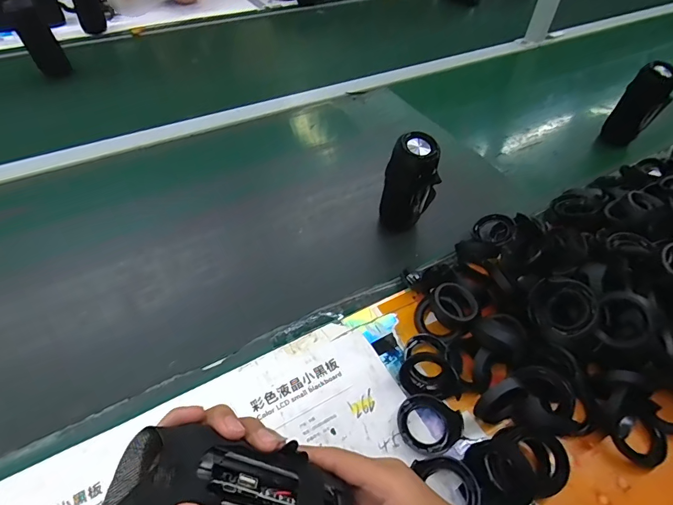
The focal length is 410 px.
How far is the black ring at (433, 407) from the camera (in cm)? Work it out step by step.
Endpoints: (397, 424), (464, 424)
Real size ≈ 7.1 cm
Apparent size = 464 - 397 = 67 px
Distance = focal length × real size / apparent size = 410 × 7.1 / 67 = 43.4 cm
